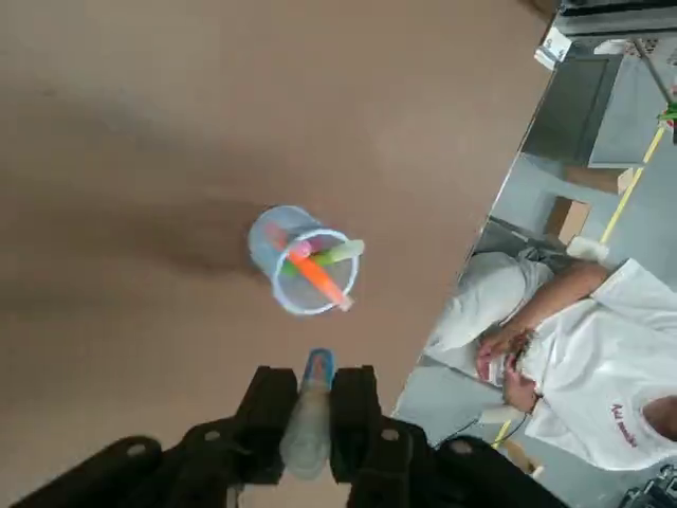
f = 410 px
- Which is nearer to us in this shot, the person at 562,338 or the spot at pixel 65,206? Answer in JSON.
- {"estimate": "spot at pixel 65,206"}
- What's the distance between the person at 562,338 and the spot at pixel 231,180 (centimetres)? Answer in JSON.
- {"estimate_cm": 90.0}
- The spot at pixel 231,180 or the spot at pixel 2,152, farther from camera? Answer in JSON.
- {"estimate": "spot at pixel 231,180"}
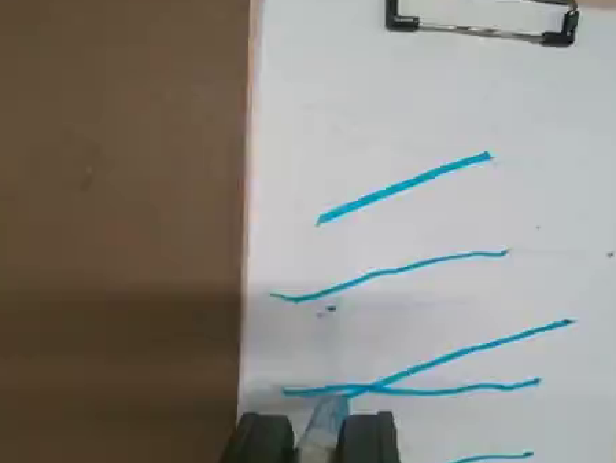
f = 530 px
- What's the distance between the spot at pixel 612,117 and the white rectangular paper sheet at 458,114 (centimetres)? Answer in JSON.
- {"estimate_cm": 8.4}
